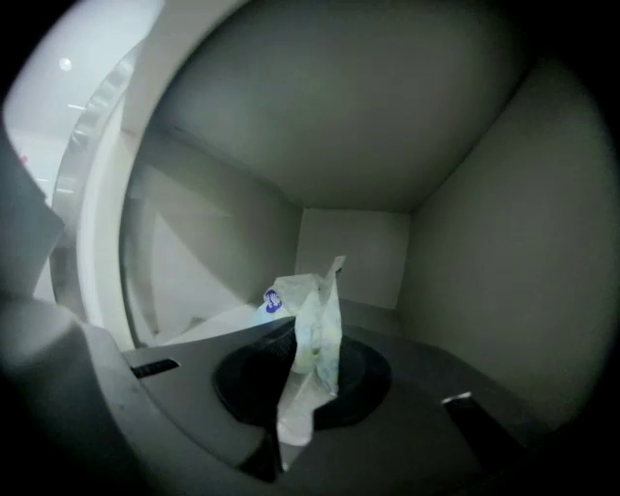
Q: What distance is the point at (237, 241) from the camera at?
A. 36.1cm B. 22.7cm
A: B
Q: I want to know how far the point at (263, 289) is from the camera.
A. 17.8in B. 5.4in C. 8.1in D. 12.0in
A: D
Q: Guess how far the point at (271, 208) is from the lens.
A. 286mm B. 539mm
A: A
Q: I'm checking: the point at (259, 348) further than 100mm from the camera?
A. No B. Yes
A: A
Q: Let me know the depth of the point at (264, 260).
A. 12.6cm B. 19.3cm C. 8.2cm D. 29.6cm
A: D
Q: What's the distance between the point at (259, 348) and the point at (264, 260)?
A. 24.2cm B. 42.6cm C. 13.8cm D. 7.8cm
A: A
